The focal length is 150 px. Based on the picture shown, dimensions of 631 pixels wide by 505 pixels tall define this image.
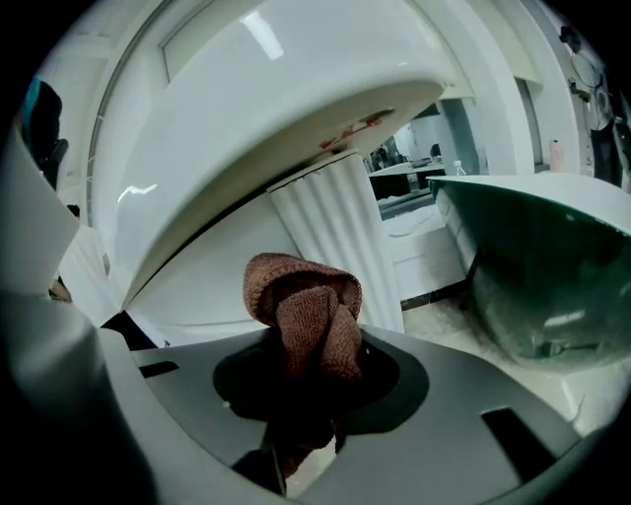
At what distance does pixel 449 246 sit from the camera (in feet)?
1.731

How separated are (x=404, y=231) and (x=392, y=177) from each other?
26.40 inches

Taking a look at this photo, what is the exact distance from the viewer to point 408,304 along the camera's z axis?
704 millimetres

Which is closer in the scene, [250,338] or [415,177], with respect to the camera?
[250,338]

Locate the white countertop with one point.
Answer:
(277, 108)

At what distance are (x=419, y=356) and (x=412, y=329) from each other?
79.7 cm

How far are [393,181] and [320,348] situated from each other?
1.244 metres

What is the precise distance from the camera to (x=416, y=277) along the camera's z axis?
0.623 metres

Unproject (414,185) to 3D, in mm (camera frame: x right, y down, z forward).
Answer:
(727, -494, 968)

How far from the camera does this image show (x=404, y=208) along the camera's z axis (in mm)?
725

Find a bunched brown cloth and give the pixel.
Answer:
(308, 311)

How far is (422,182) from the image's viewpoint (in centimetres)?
93.8

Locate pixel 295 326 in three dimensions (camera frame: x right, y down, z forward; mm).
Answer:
(-12, 40, 74)

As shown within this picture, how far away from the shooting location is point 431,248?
54.7cm

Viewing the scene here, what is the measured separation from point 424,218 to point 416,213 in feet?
0.205

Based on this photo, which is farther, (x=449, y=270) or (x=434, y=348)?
(x=449, y=270)

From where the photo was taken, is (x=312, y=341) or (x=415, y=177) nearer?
(x=312, y=341)

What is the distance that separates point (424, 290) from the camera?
647 millimetres

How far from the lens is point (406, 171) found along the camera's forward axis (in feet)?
3.134
